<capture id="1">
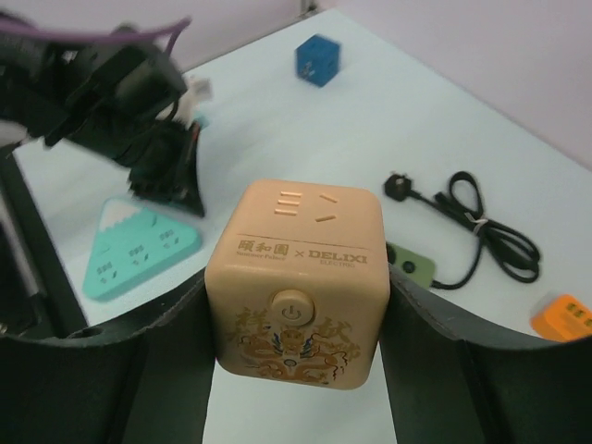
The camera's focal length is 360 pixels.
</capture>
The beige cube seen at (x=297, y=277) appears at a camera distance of 10.2 centimetres.
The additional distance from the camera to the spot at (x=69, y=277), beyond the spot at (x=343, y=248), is 36.0 centimetres.
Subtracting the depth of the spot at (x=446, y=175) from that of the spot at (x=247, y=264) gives -44.1 centimetres.
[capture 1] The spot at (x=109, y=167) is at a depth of 57.1 centimetres.
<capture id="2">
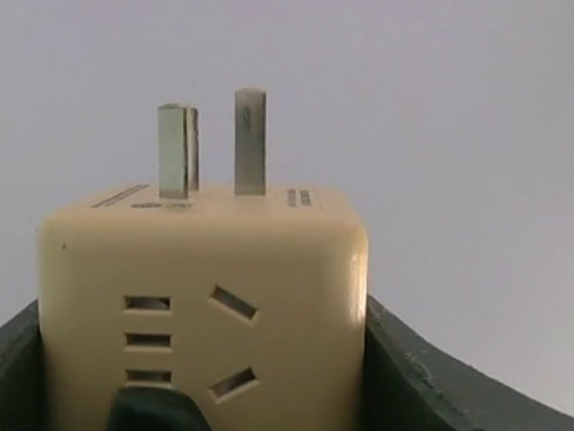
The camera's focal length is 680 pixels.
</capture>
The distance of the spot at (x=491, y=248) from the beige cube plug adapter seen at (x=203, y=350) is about 72.2 centimetres.
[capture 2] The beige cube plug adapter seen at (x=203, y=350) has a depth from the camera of 10.8 centimetres.
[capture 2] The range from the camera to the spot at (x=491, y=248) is 78.9 centimetres.
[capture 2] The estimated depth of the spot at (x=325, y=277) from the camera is 10.8 centimetres.
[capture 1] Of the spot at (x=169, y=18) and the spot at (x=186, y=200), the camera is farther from the spot at (x=169, y=18).
